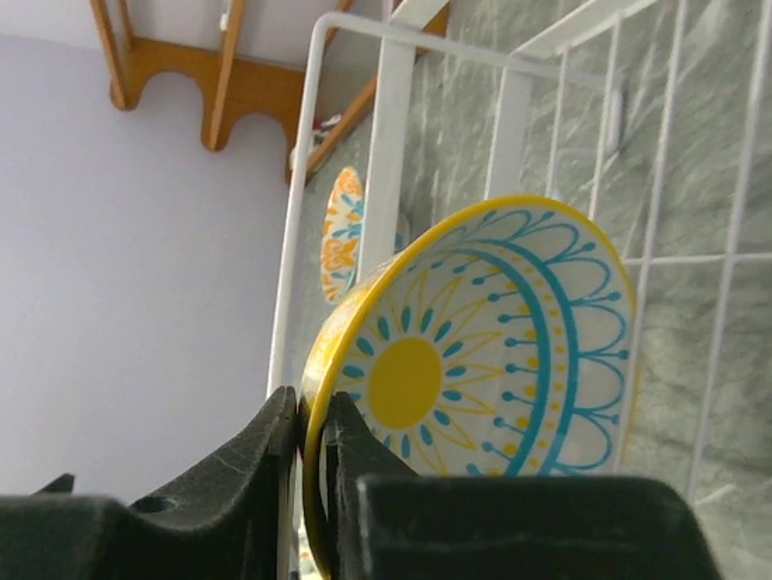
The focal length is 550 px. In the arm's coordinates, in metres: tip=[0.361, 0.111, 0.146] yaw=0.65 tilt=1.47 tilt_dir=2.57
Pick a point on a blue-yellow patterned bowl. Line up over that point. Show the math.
Blue-yellow patterned bowl: at (477, 352)
Going straight down, the gripper lands at: (723, 418)
Gap right in the image ≈ -0.013 m
Gap up in the image ≈ 0.020 m
Image right, in the arm's axes = (cos(yaw), sin(yaw)) = (cos(0.65), sin(0.65)) = (0.796, 0.605)
Image up, in the arm's axes = (-sin(yaw), cos(yaw)) = (-0.605, 0.796)
Move = gap right × image right + gap up × image up = -0.013 × (0.796, 0.605) + 0.020 × (-0.605, 0.796) = (-0.022, 0.008) m
New position = tip + move = (0.361, 0.111) + (-0.022, 0.008) = (0.339, 0.119) m
Length of the move = √((-0.022)² + 0.008²) = 0.023 m
Lined up before moving (within 0.02 m)? 0.023 ≥ 0.02, so no
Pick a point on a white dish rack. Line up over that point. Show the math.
White dish rack: at (384, 141)
Going straight down, the gripper lands at: (723, 418)
Gap right in the image ≈ -0.033 m
Gap up in the image ≈ 0.113 m
Image right, in the arm's axes = (cos(yaw), sin(yaw)) = (cos(0.65), sin(0.65)) = (0.796, 0.605)
Image up, in the arm's axes = (-sin(yaw), cos(yaw)) = (-0.605, 0.796)
Move = gap right × image right + gap up × image up = -0.033 × (0.796, 0.605) + 0.113 × (-0.605, 0.796) = (-0.095, 0.070) m
New position = tip + move = (0.361, 0.111) + (-0.095, 0.070) = (0.266, 0.181) m
Length of the move = √((-0.095)² + 0.070²) = 0.118 m
Lined up before moving (within 0.02 m)? 0.118 ≥ 0.02, so no
